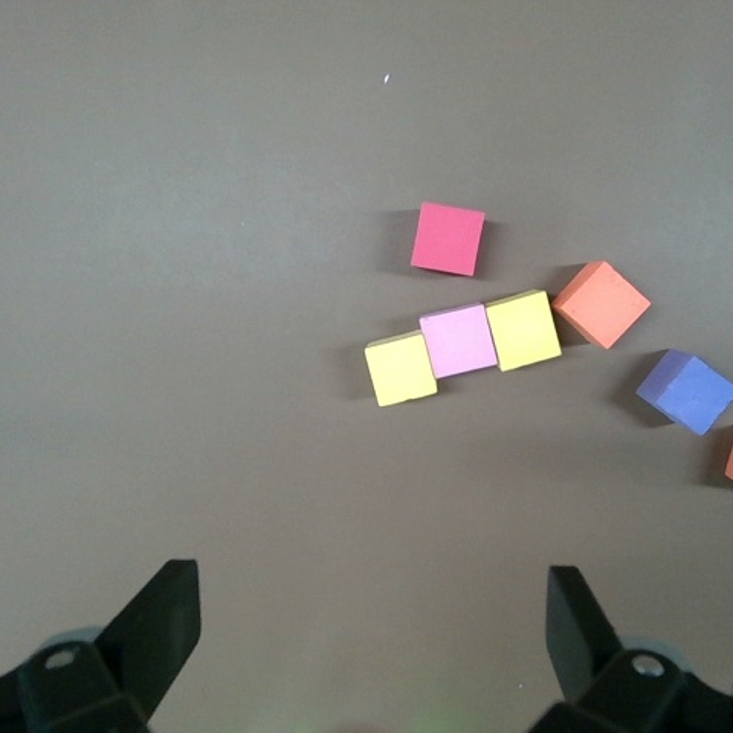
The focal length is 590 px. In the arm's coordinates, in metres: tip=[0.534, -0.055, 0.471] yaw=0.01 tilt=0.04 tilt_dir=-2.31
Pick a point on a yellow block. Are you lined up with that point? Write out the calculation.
Yellow block: at (400, 370)
Going straight down, the gripper lands at: (412, 387)
Error right in the picture ≈ -0.011 m
Error up in the picture ≈ 0.016 m
Picture right, in the arm's axes = (cos(yaw), sin(yaw)) = (cos(0.01), sin(0.01)) = (1.000, 0.010)
Picture up, in the arm's axes = (-sin(yaw), cos(yaw)) = (-0.010, 1.000)
Move = error right * picture right + error up * picture up = -0.011 * (1.000, 0.010) + 0.016 * (-0.010, 1.000) = (-0.011, 0.016) m
Target = tip + move = (0.534, -0.055) + (-0.011, 0.016) = (0.523, -0.039) m
Length of the move = sqrt((-0.011)^2 + 0.016^2) = 0.019 m
Lined up (within 0.02 m)? 0.019 < 0.02, so yes
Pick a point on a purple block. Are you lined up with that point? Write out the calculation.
Purple block: at (458, 335)
Going straight down, the gripper lands at: (412, 387)
Error right in the picture ≈ 0.045 m
Error up in the picture ≈ 0.050 m
Picture right, in the arm's axes = (cos(yaw), sin(yaw)) = (cos(0.01), sin(0.01)) = (1.000, 0.010)
Picture up, in the arm's axes = (-sin(yaw), cos(yaw)) = (-0.010, 1.000)
Move = error right * picture right + error up * picture up = 0.045 * (1.000, 0.010) + 0.050 * (-0.010, 1.000) = (0.044, 0.050) m
Target = tip + move = (0.534, -0.055) + (0.044, 0.050) = (0.578, -0.005) m
Length of the move = sqrt(0.044^2 + 0.050^2) = 0.067 m
Lined up (within 0.02 m)? 0.067 >= 0.02, so no
